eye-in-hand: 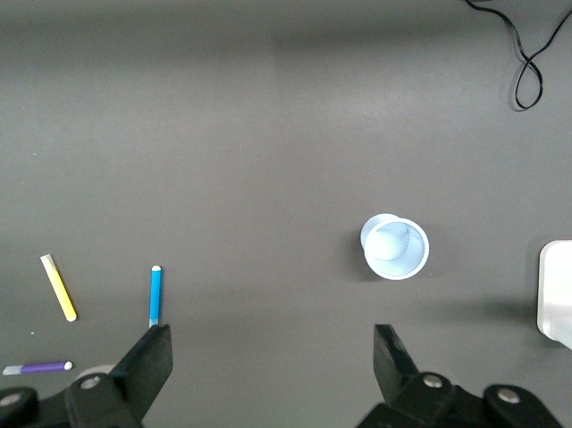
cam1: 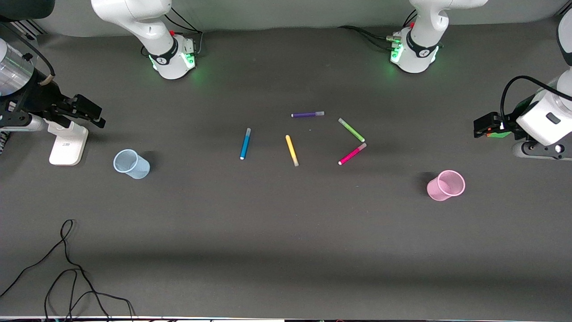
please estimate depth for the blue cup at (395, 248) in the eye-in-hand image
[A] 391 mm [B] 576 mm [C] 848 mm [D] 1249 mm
B
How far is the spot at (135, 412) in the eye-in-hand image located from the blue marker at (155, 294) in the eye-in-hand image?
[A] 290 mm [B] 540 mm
B
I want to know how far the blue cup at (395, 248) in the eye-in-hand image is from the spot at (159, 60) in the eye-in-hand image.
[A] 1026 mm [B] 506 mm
B
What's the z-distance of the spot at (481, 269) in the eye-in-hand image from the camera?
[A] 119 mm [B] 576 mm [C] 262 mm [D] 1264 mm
B
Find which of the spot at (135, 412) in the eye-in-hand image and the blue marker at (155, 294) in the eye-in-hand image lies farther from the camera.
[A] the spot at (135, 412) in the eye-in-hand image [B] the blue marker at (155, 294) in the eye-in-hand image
B
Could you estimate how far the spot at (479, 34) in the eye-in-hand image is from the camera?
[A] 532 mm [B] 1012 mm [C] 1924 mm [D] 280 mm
A
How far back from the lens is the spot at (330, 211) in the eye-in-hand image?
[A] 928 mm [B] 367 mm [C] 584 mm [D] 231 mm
C
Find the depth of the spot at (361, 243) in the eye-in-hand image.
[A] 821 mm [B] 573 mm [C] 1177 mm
B
